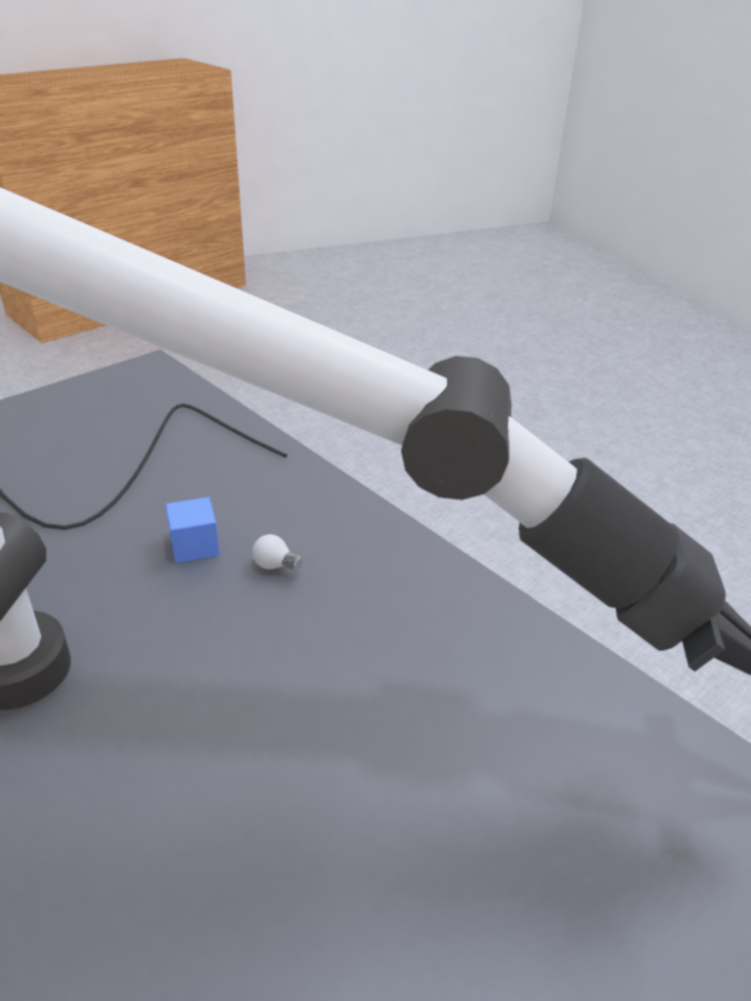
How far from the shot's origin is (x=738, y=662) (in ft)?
1.595

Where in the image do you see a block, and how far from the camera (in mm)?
(193, 530), 728 mm

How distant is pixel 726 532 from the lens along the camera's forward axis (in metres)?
2.115

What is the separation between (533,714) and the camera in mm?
616

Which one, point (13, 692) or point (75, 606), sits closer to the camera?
point (13, 692)

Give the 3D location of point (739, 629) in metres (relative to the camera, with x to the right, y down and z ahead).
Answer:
(0.229, 0.081, 0.503)

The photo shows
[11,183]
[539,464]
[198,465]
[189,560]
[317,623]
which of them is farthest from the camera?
[11,183]

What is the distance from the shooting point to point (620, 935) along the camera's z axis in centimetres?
48.4

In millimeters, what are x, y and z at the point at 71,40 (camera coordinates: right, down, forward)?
(-1120, -1697, 2954)

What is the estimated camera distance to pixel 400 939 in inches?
18.84

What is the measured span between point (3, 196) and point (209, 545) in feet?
1.279

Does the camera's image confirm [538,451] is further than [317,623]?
No

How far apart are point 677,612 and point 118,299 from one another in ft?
1.166

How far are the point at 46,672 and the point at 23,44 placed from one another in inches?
121.59

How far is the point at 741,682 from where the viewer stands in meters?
1.699

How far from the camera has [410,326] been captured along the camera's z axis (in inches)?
121.92

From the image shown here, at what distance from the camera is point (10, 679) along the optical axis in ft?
1.924

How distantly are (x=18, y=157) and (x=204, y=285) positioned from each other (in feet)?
8.406
